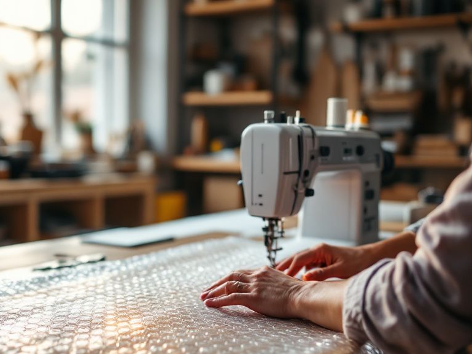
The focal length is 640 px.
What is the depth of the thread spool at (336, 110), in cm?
170.9
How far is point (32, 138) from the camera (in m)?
3.980
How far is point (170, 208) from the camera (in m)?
4.652
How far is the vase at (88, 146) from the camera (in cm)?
445.3
